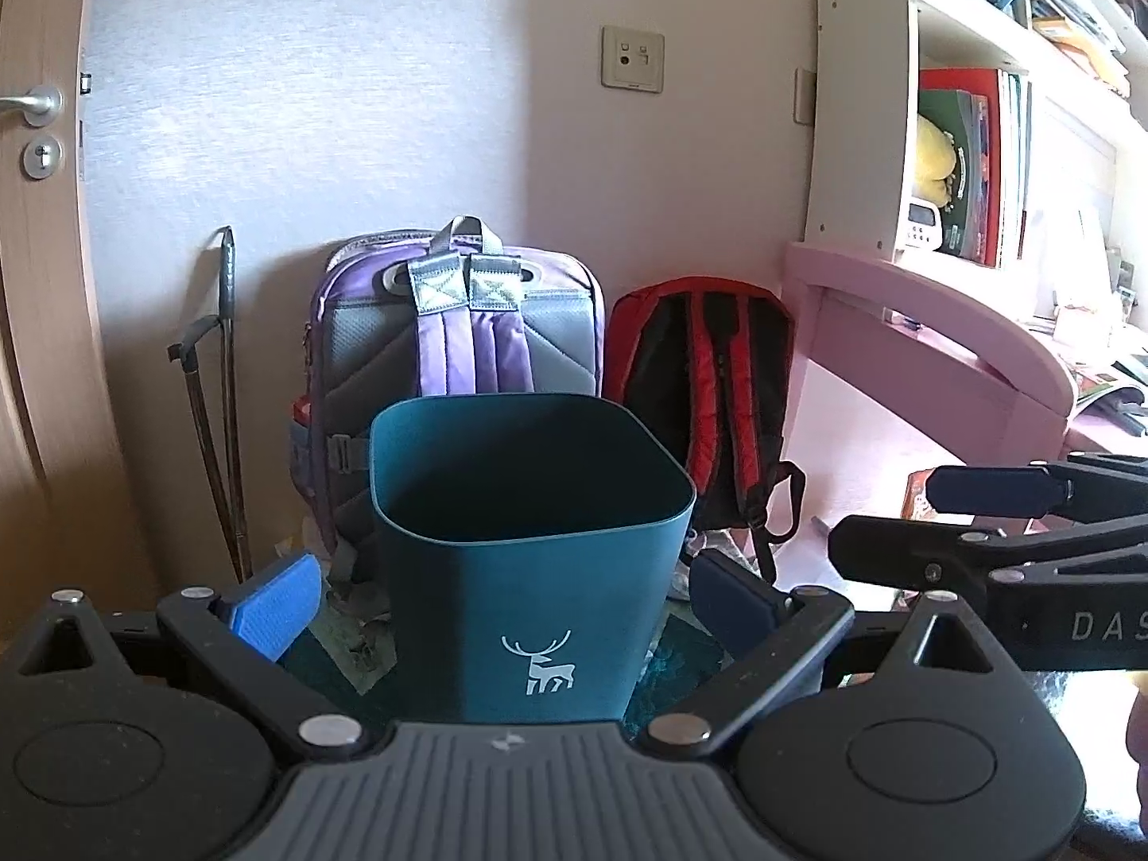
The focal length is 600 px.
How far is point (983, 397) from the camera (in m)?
0.446
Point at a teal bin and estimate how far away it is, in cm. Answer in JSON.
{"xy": [525, 560], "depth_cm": 33.4}
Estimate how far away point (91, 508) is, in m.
0.658
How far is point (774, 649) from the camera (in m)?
0.074
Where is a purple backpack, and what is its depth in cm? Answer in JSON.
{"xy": [464, 327], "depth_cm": 54.1}
